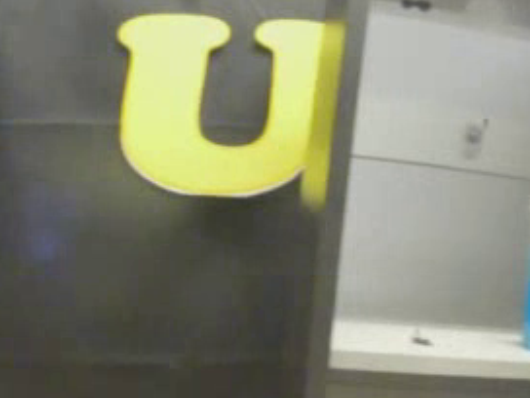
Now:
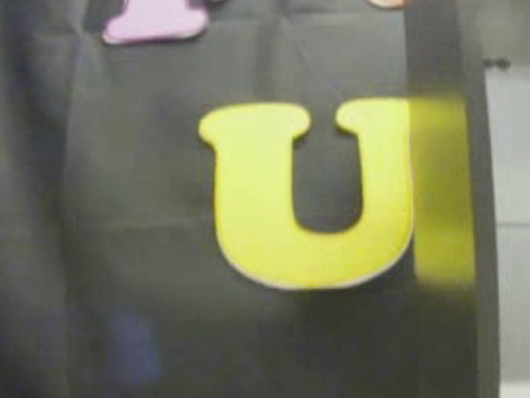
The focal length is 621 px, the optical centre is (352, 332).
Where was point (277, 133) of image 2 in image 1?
[196, 44]
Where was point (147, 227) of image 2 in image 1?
[54, 124]
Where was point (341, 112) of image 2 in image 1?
[262, 29]
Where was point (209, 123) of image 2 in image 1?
[130, 29]
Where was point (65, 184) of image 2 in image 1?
out of view
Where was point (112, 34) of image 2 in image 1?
out of view
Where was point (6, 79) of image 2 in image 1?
out of view
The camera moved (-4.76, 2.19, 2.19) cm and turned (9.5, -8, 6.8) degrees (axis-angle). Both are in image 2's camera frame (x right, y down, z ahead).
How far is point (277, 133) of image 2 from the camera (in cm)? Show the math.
Match in image 1: (196, 44)
Lens distortion: too large to triangulate
Depth ≈ 87.3 cm
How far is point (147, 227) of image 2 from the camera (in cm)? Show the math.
Match in image 1: (54, 124)
Lens distortion: too large to triangulate
Depth ≈ 85.3 cm
